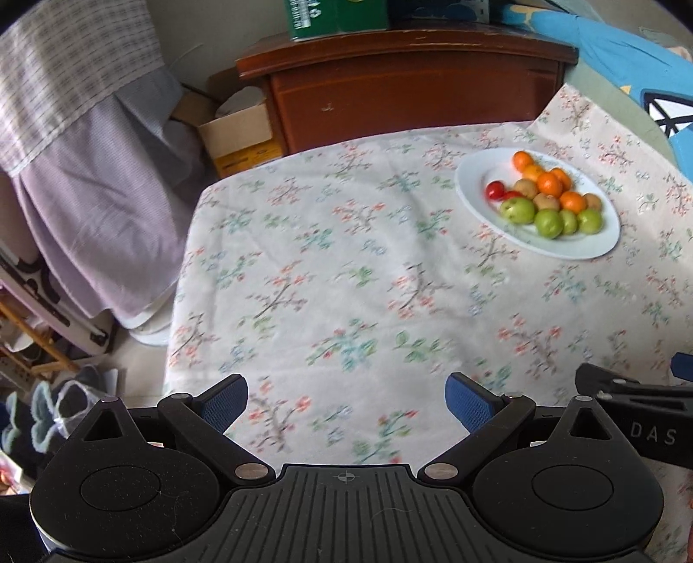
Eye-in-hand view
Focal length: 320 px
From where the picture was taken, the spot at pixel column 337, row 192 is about 36.8cm away.
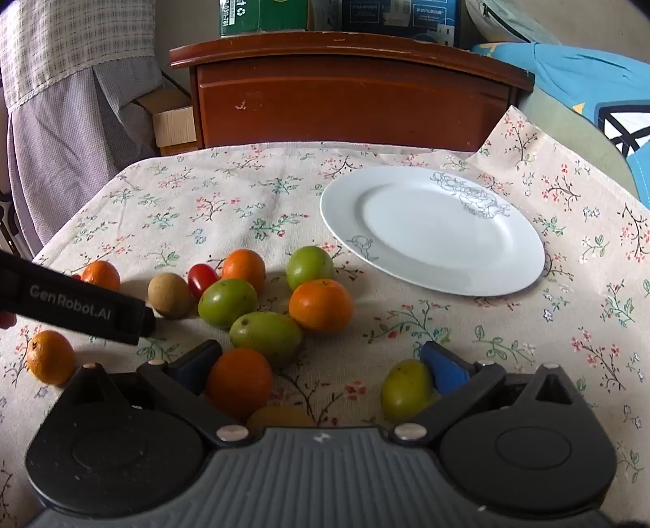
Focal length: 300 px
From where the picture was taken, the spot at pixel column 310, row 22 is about 27.7cm away.
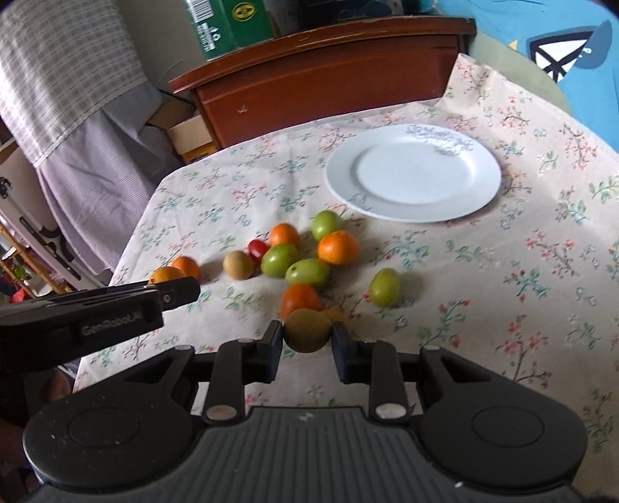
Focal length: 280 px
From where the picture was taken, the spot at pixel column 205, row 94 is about 39.2cm away.
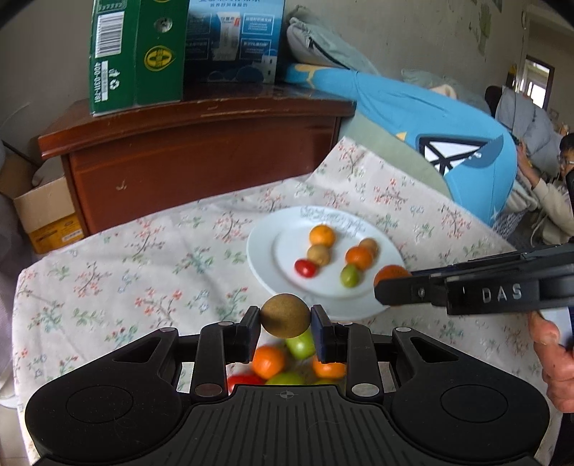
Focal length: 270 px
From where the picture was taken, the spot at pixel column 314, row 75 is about 48.5cm away.
